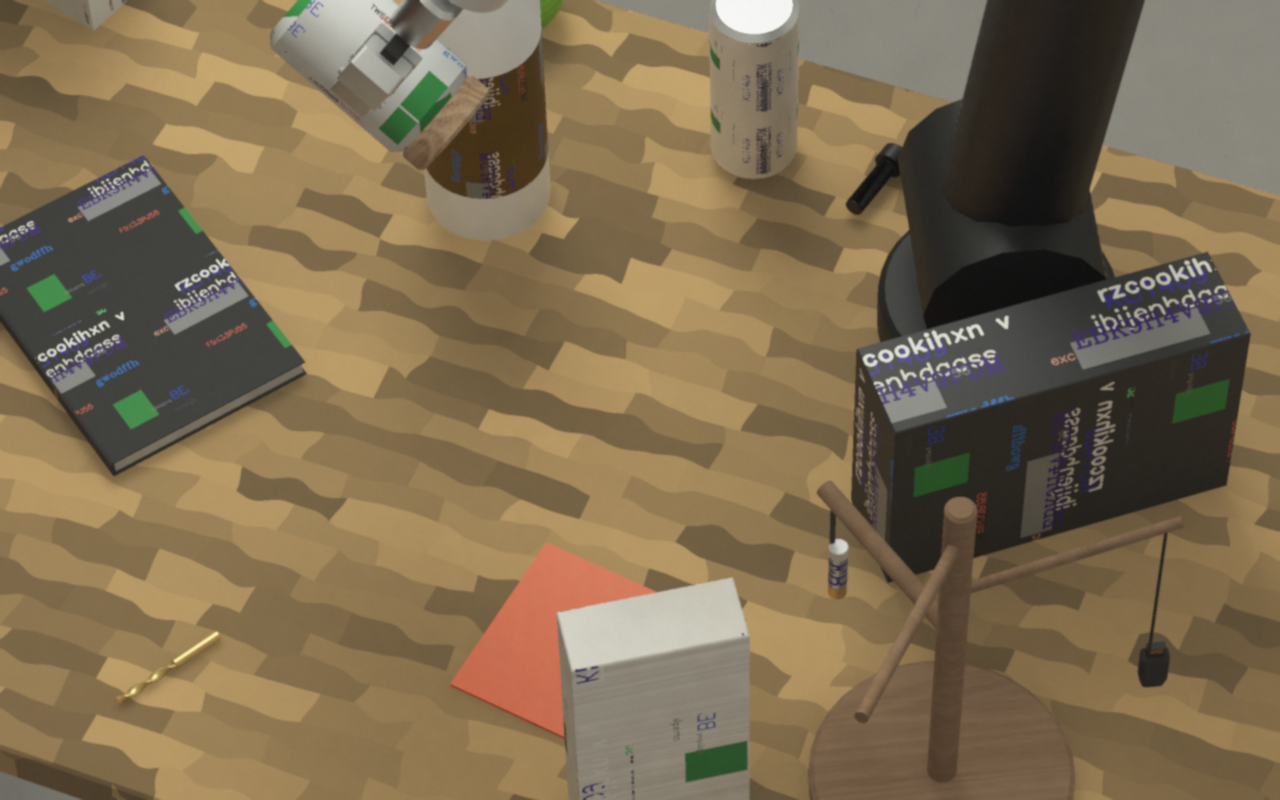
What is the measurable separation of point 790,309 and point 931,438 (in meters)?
0.24

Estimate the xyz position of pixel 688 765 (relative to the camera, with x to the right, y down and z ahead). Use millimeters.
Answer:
(26, 196, 2278)

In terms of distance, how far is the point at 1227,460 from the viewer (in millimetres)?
2438

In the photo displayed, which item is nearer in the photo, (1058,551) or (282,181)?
(1058,551)

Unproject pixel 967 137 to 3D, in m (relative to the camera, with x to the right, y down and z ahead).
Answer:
(0.182, -0.146, 2.367)

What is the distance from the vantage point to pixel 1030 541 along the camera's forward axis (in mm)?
2438

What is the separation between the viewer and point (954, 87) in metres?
3.75

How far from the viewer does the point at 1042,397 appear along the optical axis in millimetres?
2325

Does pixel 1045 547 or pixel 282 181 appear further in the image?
pixel 282 181

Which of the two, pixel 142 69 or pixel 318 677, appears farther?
pixel 142 69

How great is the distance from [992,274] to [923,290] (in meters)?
0.05

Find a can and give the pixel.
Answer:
(754, 85)

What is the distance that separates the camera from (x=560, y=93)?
2.65 meters

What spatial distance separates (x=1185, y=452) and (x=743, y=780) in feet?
1.08

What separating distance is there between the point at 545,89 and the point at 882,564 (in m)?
0.53

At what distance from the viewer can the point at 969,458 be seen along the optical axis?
7.708 feet

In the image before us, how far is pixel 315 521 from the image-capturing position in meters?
2.46

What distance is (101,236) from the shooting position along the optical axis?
257.0 centimetres

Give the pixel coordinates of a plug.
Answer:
(1153,665)
